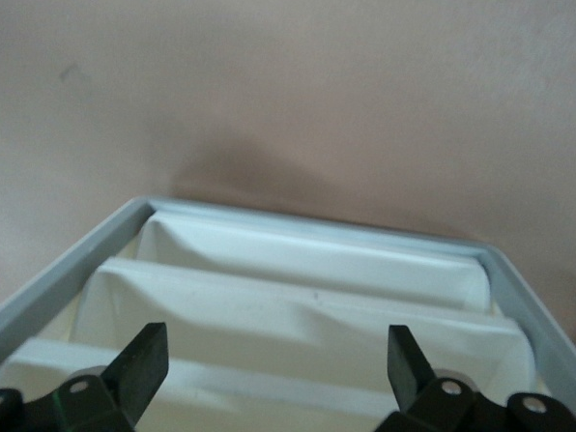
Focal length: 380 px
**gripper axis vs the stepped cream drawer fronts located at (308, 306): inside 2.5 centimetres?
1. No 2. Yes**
2

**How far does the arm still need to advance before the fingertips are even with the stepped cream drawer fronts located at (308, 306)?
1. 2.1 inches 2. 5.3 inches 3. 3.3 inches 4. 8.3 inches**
1

